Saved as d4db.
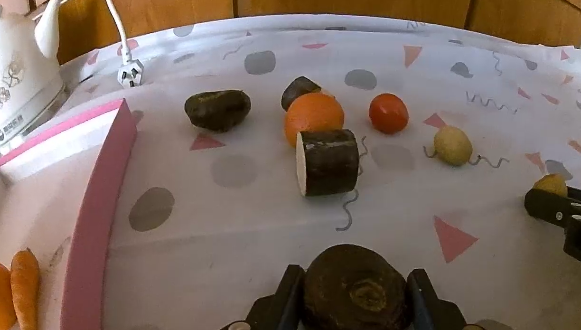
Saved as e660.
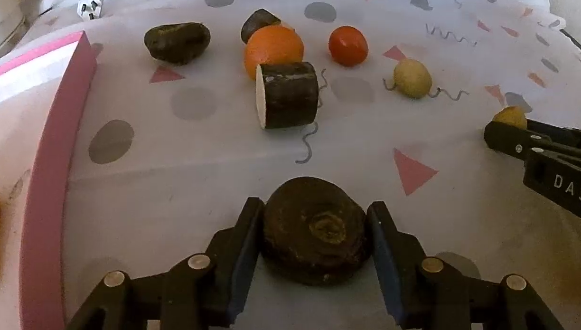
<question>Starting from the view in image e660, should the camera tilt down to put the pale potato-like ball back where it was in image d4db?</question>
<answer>no</answer>
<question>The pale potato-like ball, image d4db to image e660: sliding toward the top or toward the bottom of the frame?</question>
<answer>toward the top</answer>
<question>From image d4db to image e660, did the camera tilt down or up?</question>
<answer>down</answer>
